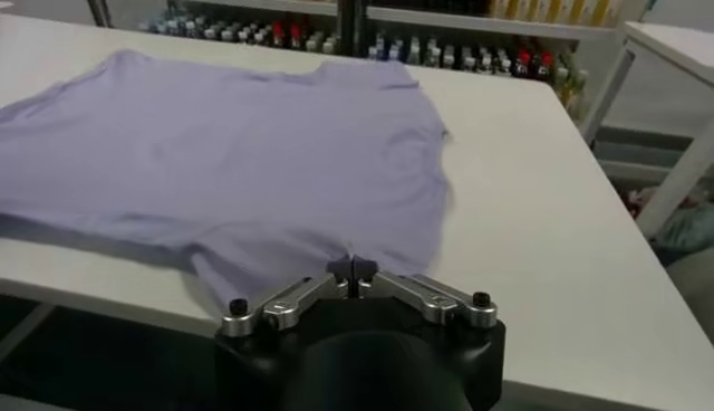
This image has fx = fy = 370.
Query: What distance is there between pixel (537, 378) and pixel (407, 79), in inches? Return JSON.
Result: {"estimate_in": 20.2}
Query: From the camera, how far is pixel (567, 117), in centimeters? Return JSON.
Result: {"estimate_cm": 58.3}
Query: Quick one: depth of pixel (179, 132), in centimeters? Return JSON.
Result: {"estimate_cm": 46.8}
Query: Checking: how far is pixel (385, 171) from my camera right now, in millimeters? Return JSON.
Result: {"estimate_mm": 432}
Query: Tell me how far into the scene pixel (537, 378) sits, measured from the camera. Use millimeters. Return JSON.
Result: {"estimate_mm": 260}
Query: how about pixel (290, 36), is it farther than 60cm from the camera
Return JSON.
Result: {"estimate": true}
